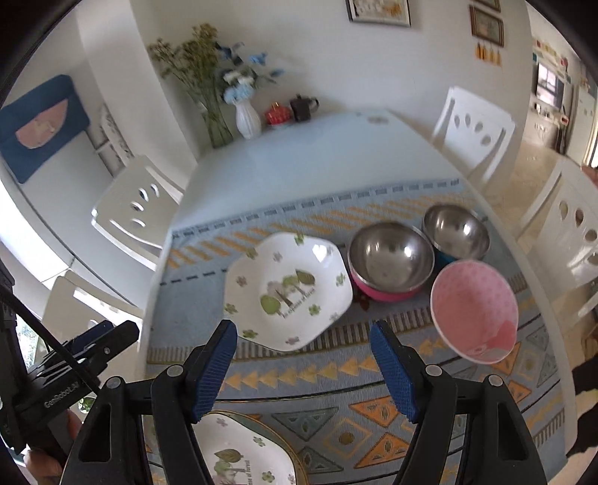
- i need the depth for the blue-shelled steel bowl @ (456, 231)
- The blue-shelled steel bowl @ (456, 231) lies at roughly 0.311 m from the camera.
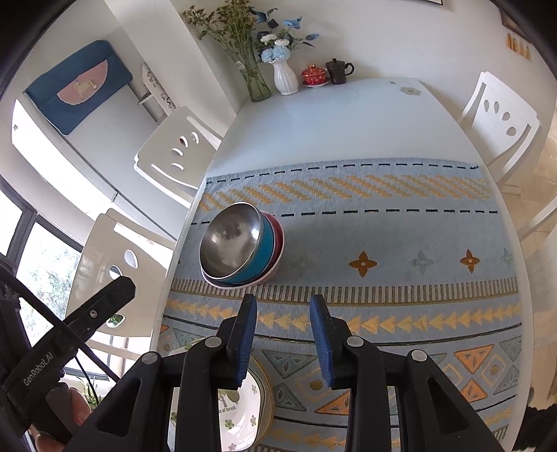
- i need the depth for the spot at pixel (155, 167)
- The spot at pixel (155, 167) lies at roughly 0.556 m from the camera.
